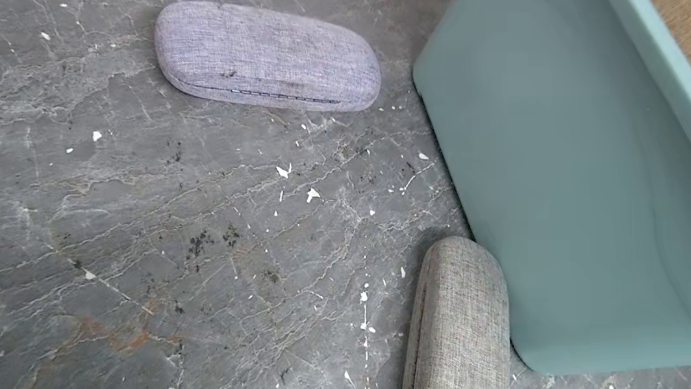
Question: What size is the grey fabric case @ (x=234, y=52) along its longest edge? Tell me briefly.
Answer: Around 154 millimeters, longest side.

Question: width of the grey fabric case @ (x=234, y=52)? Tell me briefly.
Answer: Best guess: 62 millimeters.

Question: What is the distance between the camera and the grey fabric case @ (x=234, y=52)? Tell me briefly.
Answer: Its depth is about 273 millimeters.

